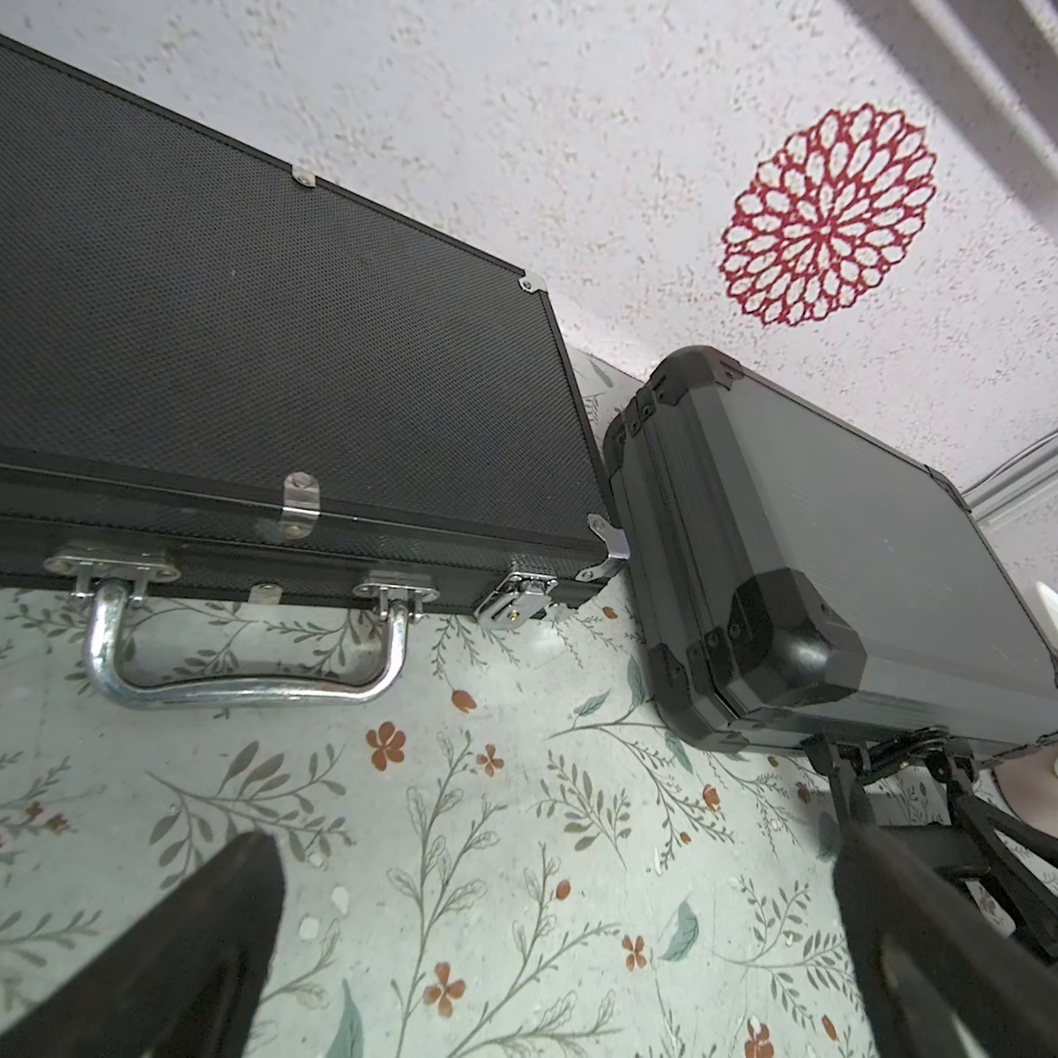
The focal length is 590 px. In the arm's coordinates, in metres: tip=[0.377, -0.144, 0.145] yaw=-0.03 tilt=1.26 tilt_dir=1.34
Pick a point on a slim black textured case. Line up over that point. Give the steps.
Slim black textured case: at (89, 328)
Where the gripper would land: (334, 973)
Offset right in the picture ≈ -0.134 m
Offset up in the picture ≈ 0.147 m
Picture right, in the arm's axes = (cos(yaw), sin(yaw)) = (cos(-0.03), sin(-0.03)) = (1.000, -0.030)
Picture up, in the arm's axes = (-sin(yaw), cos(yaw)) = (0.030, 1.000)
Move = offset right × picture right + offset up × picture up = -0.134 × (1.000, -0.030) + 0.147 × (0.030, 1.000) = (-0.130, 0.151) m
Goal = tip + move = (0.377, -0.144) + (-0.130, 0.151) = (0.247, 0.007) m
Distance to move = √((-0.130)² + 0.151²) = 0.199 m
Already lined up (within 0.02 m)? 0.199 ≥ 0.02, so no
